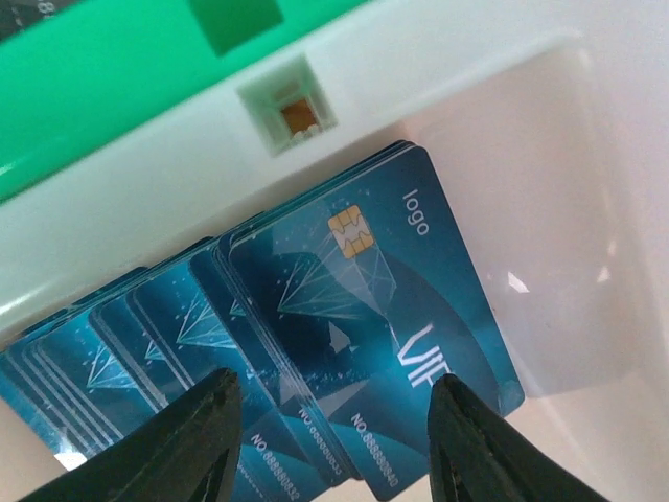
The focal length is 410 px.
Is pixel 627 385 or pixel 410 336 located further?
pixel 627 385

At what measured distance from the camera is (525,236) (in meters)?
0.129

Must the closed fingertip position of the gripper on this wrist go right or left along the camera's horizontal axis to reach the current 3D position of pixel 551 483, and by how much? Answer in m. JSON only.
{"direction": "right", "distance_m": 0.026}

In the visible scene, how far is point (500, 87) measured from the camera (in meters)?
0.116

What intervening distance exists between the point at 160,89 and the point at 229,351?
2.73 inches

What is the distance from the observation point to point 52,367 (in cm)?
10.0

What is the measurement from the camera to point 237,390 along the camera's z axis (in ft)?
0.300

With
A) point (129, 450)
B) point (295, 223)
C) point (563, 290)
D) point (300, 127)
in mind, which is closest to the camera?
point (129, 450)

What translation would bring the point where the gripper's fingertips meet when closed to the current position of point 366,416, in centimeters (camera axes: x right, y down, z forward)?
(0.7, 1.1, 1.1)

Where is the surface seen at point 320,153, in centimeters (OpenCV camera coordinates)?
(-0.4, -2.7, 11.6)

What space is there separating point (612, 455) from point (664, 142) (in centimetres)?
11.8

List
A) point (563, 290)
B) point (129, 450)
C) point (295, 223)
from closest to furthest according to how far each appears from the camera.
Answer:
point (129, 450) → point (295, 223) → point (563, 290)

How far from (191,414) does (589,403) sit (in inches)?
5.75

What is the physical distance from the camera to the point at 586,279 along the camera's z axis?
13.5 centimetres

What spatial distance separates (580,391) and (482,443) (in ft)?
0.362

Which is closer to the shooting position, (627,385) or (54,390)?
(54,390)

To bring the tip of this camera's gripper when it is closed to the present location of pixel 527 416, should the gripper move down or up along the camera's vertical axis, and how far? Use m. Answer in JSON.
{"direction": "down", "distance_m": 0.029}

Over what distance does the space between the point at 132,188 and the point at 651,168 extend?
0.157m

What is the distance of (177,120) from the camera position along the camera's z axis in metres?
0.111

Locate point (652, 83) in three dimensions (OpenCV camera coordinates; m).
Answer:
(0.093, -0.048, 0.118)

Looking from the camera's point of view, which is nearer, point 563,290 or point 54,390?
point 54,390

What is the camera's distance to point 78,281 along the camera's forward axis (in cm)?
12.3

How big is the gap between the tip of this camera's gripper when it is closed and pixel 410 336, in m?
0.022

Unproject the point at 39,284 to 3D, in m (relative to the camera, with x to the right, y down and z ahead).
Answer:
(-0.090, 0.011, 0.123)

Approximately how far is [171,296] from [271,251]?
0.026 m

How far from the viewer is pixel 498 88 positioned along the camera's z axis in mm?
116

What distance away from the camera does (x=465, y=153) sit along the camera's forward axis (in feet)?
0.394
